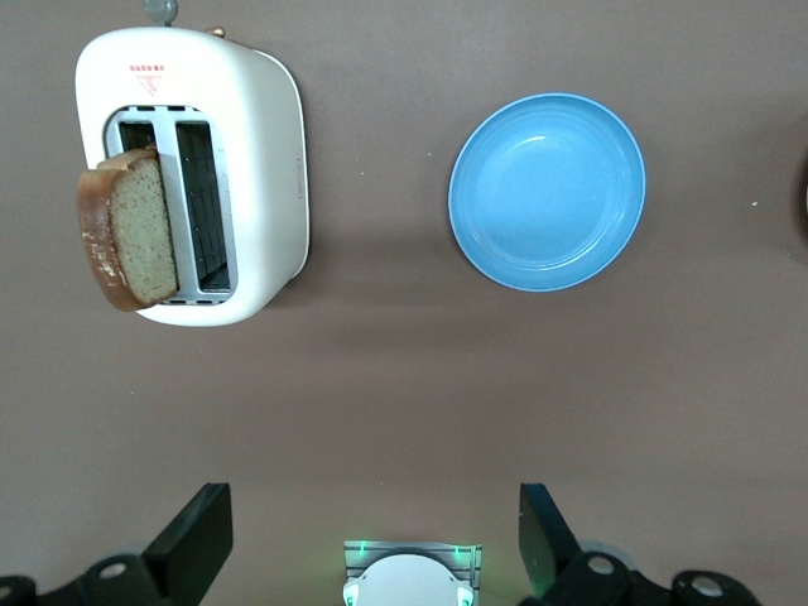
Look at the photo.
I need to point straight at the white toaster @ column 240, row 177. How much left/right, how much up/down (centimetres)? Left 11.3 centimetres, up 14.1 centimetres
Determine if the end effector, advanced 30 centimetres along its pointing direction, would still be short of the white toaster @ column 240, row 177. Nope
